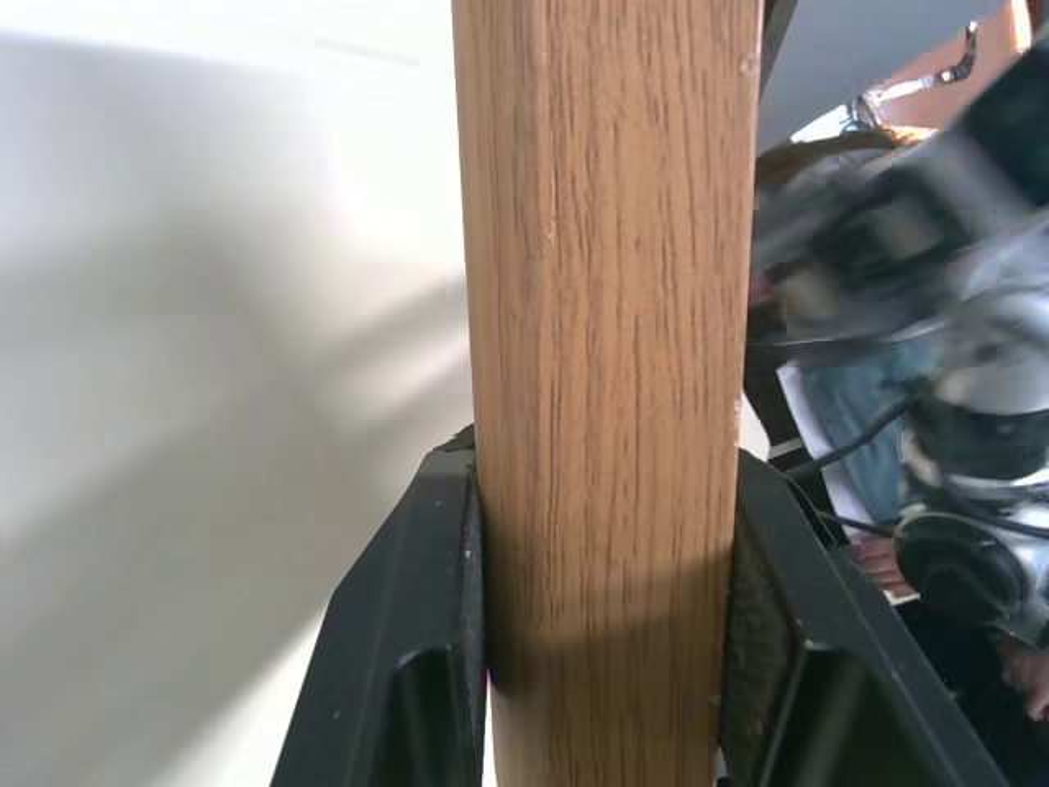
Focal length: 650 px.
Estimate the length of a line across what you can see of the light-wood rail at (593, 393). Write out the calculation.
Real span ~ 2.9 cm
Edges: (474, 393), (738, 393)
Span in the image = 738 - 474 = 264 px
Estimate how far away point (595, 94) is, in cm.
6.0
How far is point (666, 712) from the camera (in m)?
0.07
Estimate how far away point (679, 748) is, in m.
0.07
